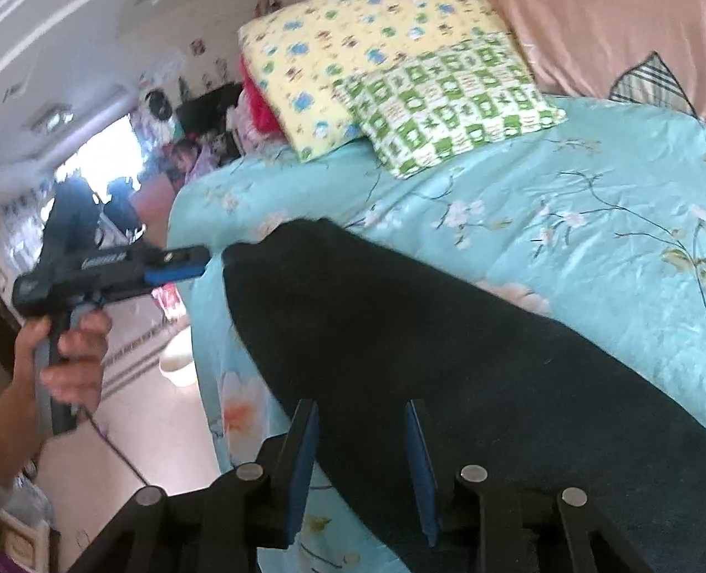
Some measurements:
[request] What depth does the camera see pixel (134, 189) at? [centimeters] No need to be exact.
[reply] 218 cm.
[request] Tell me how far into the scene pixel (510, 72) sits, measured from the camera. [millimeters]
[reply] It's about 473 mm away.
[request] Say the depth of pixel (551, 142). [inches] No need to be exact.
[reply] I'd estimate 17 in.
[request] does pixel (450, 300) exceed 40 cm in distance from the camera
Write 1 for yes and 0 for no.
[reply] 0
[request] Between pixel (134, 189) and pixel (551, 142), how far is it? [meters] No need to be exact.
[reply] Straight line: 2.71 m.
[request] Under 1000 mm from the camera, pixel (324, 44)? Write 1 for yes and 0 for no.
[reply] 1
